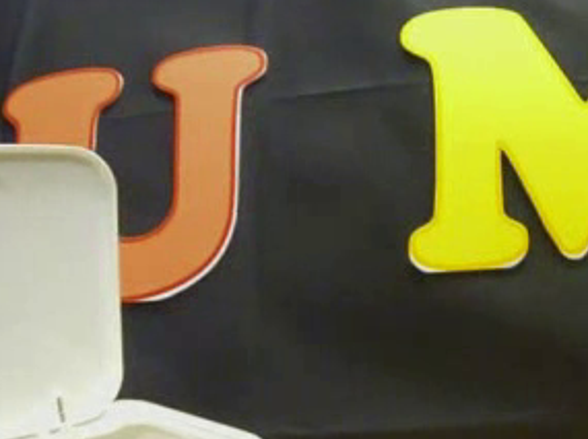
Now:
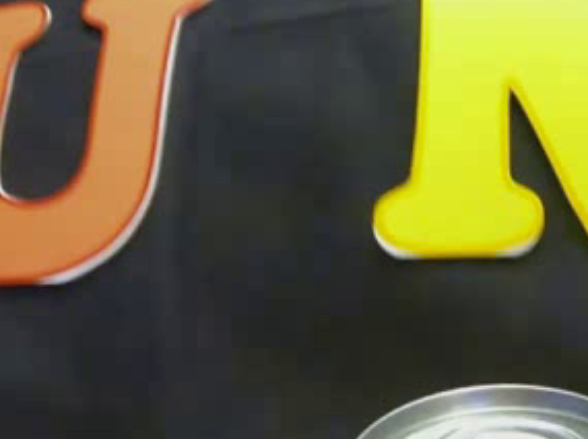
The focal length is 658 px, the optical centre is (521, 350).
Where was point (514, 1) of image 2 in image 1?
[501, 81]
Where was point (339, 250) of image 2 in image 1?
[378, 268]
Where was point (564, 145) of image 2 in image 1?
[540, 188]
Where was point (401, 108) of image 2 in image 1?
[423, 166]
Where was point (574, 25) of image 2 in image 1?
[545, 97]
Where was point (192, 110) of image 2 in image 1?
[259, 165]
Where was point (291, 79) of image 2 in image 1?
[336, 141]
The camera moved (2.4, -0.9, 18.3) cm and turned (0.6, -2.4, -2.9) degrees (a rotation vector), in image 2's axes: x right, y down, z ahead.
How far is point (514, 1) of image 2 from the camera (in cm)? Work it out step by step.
Same point in image 1: (501, 81)
Lens distortion: too large to triangulate
Depth by eye ≈ 42.3 cm
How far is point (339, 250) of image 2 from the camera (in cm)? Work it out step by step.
Same point in image 1: (378, 268)
Lens distortion: too large to triangulate
Depth by eye ≈ 44.8 cm
